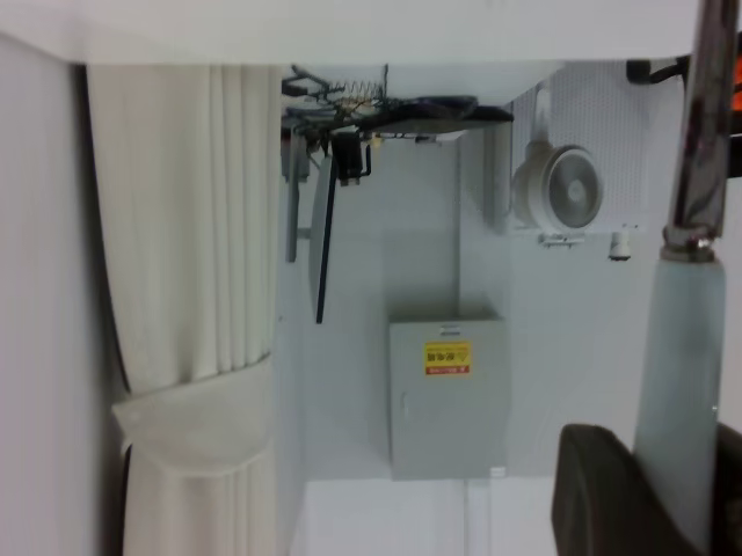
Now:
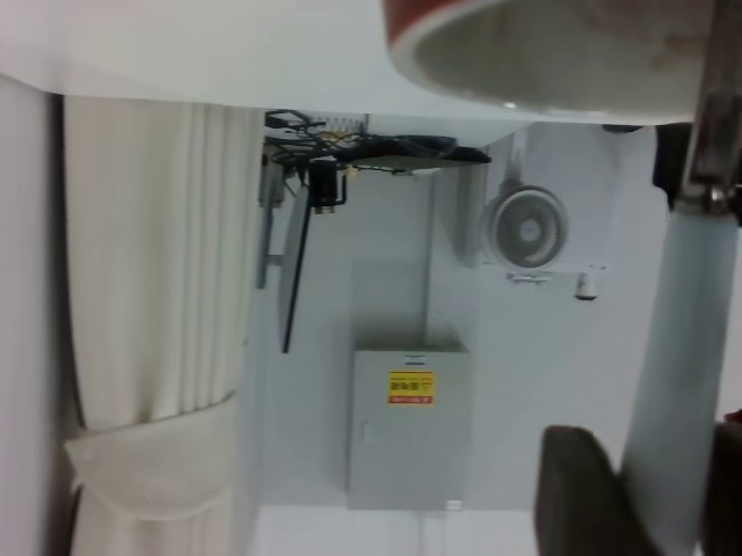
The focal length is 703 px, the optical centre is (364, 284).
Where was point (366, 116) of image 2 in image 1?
[384, 77]
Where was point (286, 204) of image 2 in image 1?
[312, 177]
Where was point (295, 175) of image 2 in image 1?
[319, 148]
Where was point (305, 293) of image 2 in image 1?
[336, 270]
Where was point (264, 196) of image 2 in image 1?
[289, 171]
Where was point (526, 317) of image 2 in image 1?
[560, 281]
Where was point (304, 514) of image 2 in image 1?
[349, 488]
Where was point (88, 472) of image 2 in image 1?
[136, 433]
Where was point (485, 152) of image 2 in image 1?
[508, 110]
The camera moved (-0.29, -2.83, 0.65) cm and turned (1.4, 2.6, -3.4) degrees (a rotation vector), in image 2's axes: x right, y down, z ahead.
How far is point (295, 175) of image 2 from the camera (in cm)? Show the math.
In image 1: (319, 148)
Lens distortion: small
Corrected for the turn = (319, 148) rotated by (-1.4, -2.6, 3.4) degrees = (295, 162)
Disparity in y = 162 - 175 = -13 px
Pixels from centre = 162 - 284 = -122 px
Depth = (focal length * move down - pixels from centre * move ahead) / disparity = (703 * (-2.83) - (-122) * 0.65) / (-13) = (-1989.49 - (-79.3)) / (-13) = -1910.19 / (-13) = 146.9 cm
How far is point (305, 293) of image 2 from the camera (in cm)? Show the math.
In image 1: (336, 270)
Lens distortion: small
Corrected for the turn = (336, 270) rotated by (-1.4, -2.6, 3.4) degrees = (304, 285)
Disparity in y = 285 - 293 = -8 px, too small to triangulate
Depth: about 212.7 cm
